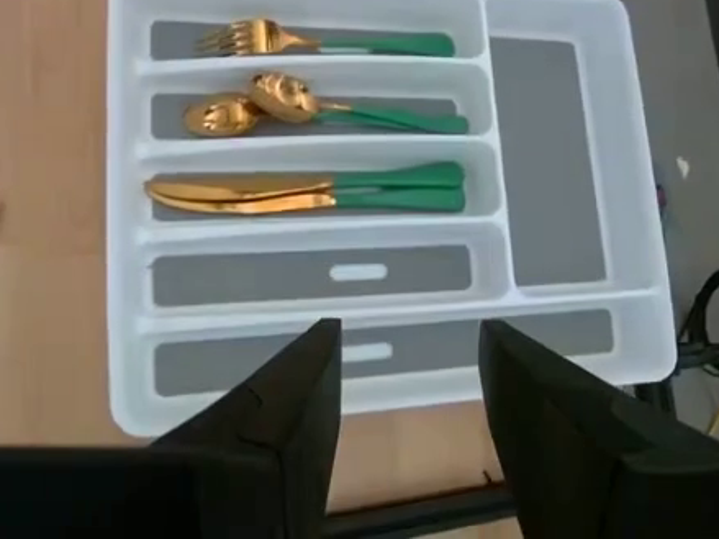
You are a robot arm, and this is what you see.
**Question:** Along the approach vector, what's the offset from the TCP to the spoon at pixel (220, 118)?
**Answer:** 291 mm

**Question:** In this wrist-cam shot, should you move up or down to point straight at the fork at pixel (249, 38)?
**Answer:** Up

**Question:** left or right of the jaws: the fork at pixel (249, 38)
**Answer:** Left

**Question:** How far past the fingertips, in the pointing direction, is the gold blade at pixel (312, 200)?
**Answer:** 277 mm

**Question:** How far left/right must the TCP travel to sit in line with the handle at pixel (416, 200)?
**Answer:** Right: 29 mm

**Question:** Before grasping the spoon at pixel (220, 118), should you move the gripper right?
**Answer:** No

**Question:** How far does the hand need to go straight ahead to be even with the fork at pixel (249, 38)?
**Answer:** 309 mm

